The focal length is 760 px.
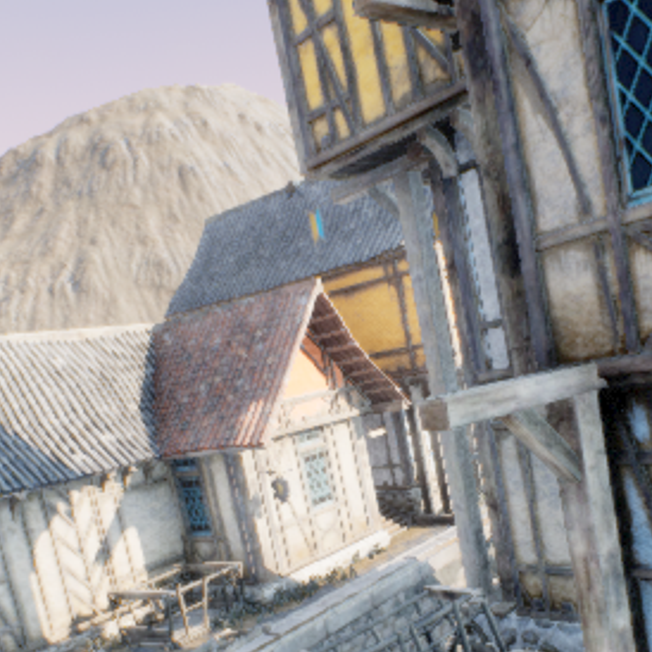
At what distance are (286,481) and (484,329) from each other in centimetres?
743

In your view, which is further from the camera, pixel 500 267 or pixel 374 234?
pixel 374 234

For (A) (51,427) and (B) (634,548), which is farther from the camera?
(A) (51,427)

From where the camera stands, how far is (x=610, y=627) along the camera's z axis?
196 inches

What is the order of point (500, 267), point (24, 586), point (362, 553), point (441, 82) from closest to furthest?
point (500, 267) → point (441, 82) → point (24, 586) → point (362, 553)

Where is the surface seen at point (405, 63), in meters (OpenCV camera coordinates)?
(0.92, -2.76, 8.89)

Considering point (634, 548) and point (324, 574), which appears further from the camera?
point (324, 574)

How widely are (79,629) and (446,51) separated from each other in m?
12.2

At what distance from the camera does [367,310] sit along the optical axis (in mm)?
19793

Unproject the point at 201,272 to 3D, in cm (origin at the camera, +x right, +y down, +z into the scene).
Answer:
(-371, -141, 2441)

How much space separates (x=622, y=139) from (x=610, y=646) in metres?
3.46

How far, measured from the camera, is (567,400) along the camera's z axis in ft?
16.9

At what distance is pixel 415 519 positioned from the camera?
19.7 metres

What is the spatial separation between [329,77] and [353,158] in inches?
37.4

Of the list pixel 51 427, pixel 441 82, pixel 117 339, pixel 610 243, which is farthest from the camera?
pixel 117 339

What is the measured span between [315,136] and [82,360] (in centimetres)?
981

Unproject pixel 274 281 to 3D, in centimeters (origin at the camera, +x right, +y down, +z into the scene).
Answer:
(-129, -101, 2124)

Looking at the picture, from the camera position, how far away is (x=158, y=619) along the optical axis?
14837 mm

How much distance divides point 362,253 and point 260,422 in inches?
251

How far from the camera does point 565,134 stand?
5404 millimetres

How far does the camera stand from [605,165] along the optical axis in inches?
202

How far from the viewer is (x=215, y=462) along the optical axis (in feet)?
52.0

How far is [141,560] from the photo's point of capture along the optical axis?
15.9 meters
